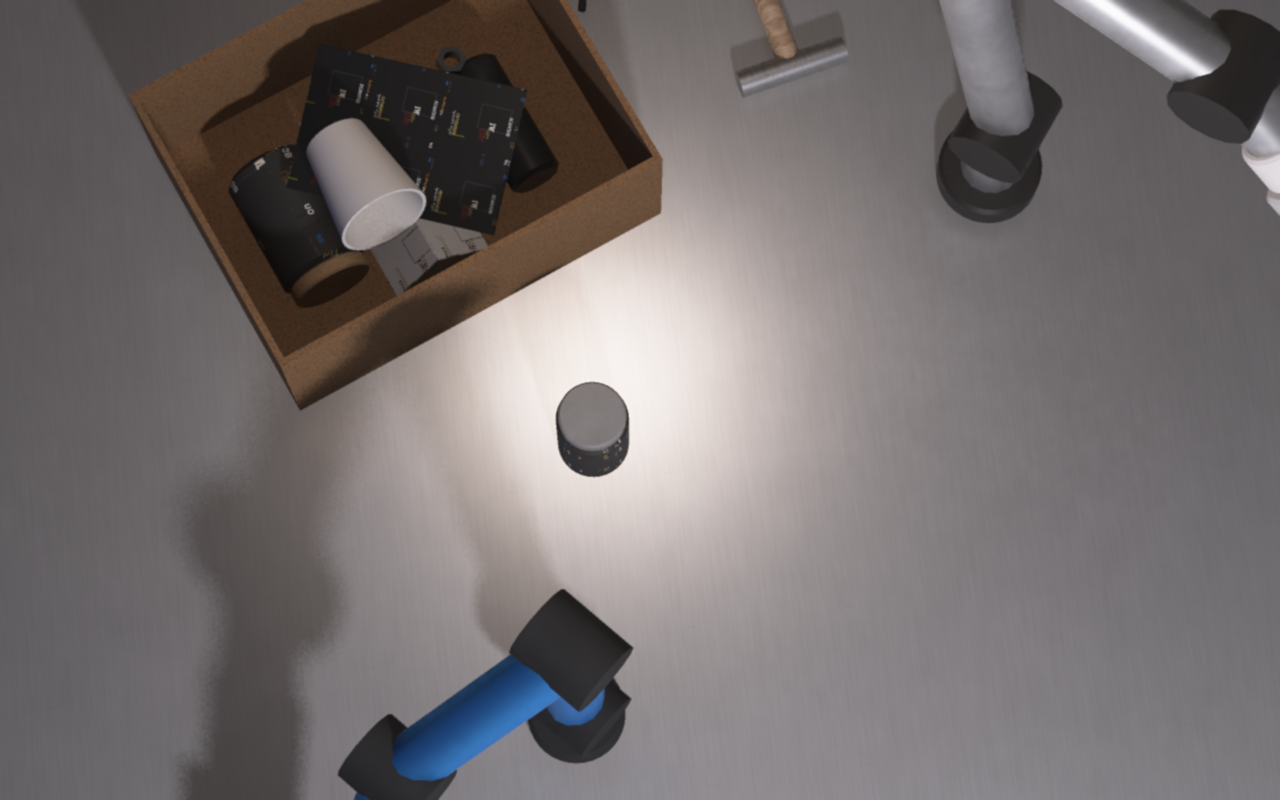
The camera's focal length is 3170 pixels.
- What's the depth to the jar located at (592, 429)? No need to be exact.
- About 10 ft
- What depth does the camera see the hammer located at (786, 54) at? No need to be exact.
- About 10 ft
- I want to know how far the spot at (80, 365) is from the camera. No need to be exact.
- About 10 ft
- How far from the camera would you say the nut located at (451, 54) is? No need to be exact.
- About 10 ft
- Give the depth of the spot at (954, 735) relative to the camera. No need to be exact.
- About 10 ft
